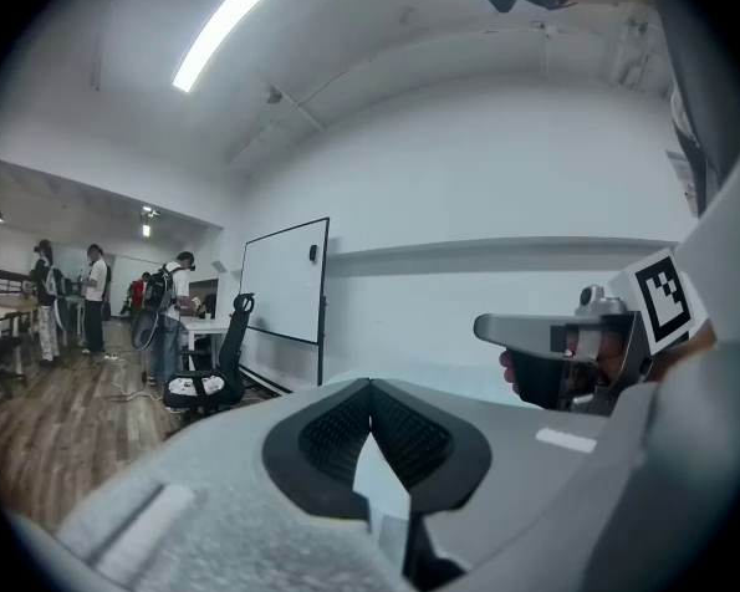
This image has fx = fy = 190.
### What is the depth separation between the spot at pixel x=536, y=236 and the spot at pixel x=198, y=320, the farther of the two?
A. 2.5 m
B. 1.2 m
B

### Looking at this photo, what's the depth of the spot at pixel x=210, y=352?
A. 2.4 m
B. 4.6 m
A

### Which is closer: the spot at pixel x=235, y=259, the spot at pixel x=434, y=287?
A. the spot at pixel x=434, y=287
B. the spot at pixel x=235, y=259
A

### The spot at pixel x=536, y=236 and the spot at pixel x=241, y=200: distance?
A. 3.7 m
B. 2.3 m
C. 1.5 m
A

### From the spot at pixel x=210, y=352, how far is the spot at pixel x=235, y=259?
A. 0.9 m
B. 1.5 m
C. 2.6 m
B

### Is the gap between the camera and the spot at pixel x=432, y=314 smaller than 0.6 m?
A. No
B. Yes
A

